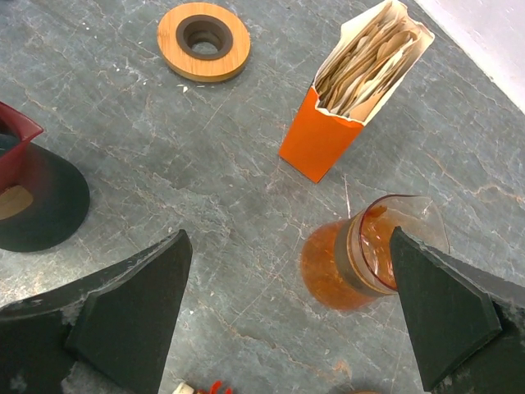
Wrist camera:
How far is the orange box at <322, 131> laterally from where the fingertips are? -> Estimate: 2.6 cm right.
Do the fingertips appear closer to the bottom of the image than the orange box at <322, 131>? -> Yes.
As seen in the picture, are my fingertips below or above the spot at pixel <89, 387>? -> The fingertips appear above the spot at pixel <89, 387> in the picture.
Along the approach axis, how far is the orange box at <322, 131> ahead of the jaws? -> 15.2 cm from the fingertips.
